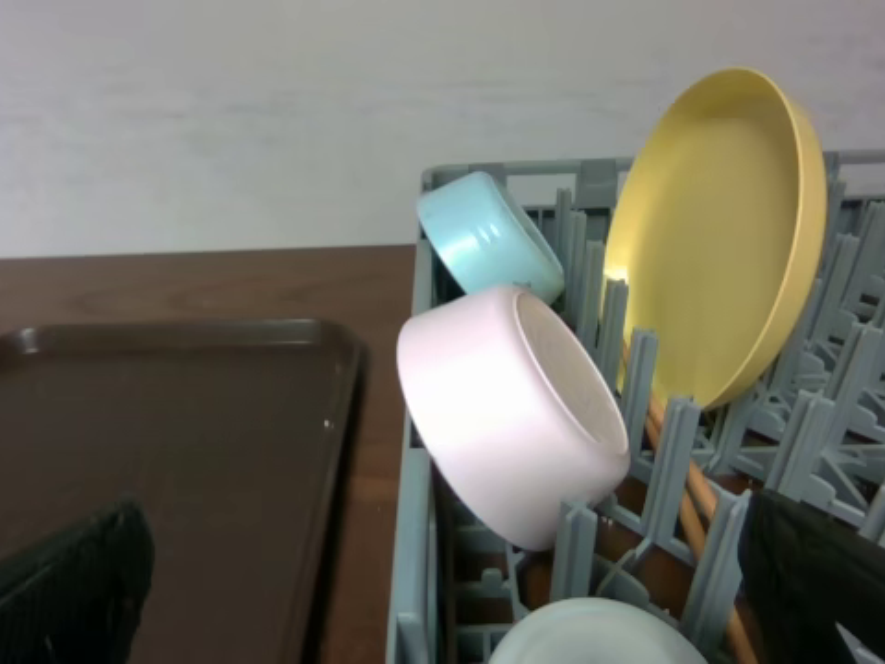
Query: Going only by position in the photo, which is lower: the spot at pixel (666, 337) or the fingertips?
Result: the fingertips
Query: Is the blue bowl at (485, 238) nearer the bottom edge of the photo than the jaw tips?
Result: nope
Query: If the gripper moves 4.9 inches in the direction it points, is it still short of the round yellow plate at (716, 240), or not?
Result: yep
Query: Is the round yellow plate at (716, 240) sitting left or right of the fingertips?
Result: right
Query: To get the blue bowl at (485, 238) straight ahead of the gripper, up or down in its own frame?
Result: down
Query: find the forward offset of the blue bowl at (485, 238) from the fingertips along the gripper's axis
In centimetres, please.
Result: 28.4 centimetres
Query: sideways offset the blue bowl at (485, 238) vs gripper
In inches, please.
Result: right by 1.2 inches
